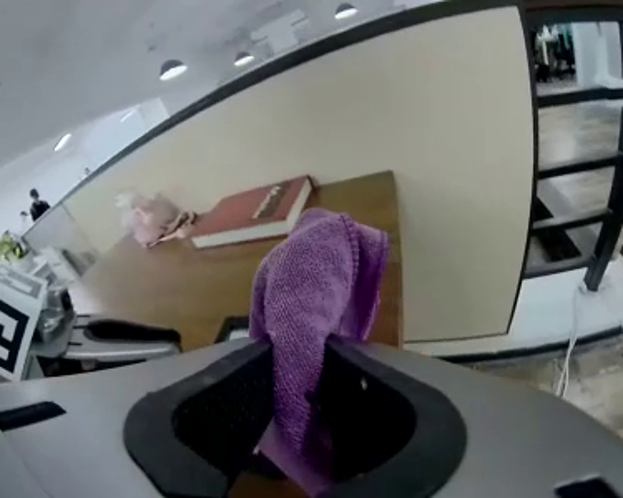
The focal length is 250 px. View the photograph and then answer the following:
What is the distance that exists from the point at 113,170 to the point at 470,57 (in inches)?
40.27

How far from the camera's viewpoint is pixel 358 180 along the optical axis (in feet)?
1.64

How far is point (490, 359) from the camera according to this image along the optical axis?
756mm

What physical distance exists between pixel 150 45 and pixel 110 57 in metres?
0.87

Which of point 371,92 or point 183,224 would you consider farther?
point 183,224

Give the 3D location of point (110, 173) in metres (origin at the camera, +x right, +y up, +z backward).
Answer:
(-0.702, 0.246, -0.695)

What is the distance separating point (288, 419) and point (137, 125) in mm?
5999

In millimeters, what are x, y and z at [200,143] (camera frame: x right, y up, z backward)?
(-273, 254, -541)

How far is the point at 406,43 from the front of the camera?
1.055 ft

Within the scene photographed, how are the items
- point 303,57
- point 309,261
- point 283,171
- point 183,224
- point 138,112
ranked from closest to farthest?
1. point 309,261
2. point 303,57
3. point 283,171
4. point 183,224
5. point 138,112

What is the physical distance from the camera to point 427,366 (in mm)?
81

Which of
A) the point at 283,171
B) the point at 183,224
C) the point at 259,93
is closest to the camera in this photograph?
the point at 259,93

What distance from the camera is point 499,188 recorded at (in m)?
0.44

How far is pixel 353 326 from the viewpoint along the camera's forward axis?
0.12 metres

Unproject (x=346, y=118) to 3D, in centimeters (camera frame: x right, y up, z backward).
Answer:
(6.9, 24.6, -43.3)

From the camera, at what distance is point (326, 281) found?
0.351 feet

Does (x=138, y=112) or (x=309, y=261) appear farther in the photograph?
(x=138, y=112)

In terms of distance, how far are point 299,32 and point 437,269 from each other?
602.8cm

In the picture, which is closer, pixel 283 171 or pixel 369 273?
pixel 369 273

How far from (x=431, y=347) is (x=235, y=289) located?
763 millimetres

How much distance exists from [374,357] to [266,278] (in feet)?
0.18

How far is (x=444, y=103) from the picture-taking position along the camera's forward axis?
370 millimetres

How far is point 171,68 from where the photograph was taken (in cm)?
349.3
